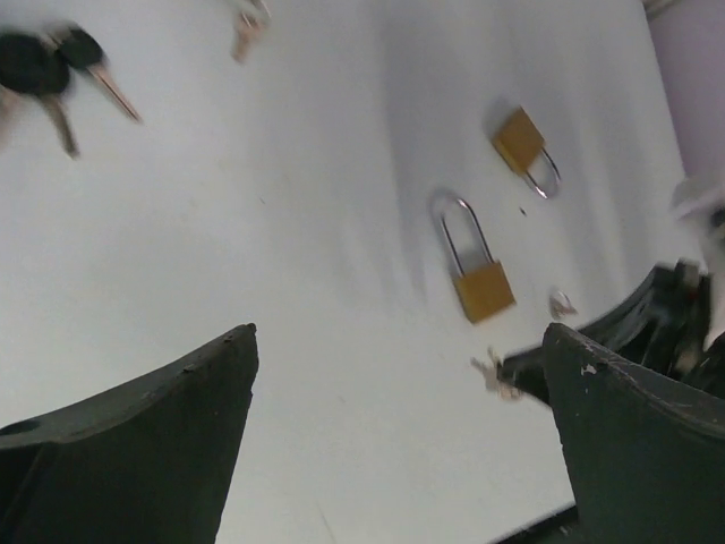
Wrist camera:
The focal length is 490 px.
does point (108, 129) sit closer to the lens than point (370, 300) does yes
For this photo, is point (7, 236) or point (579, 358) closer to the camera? point (579, 358)
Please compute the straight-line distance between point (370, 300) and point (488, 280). approx. 12.0 centimetres
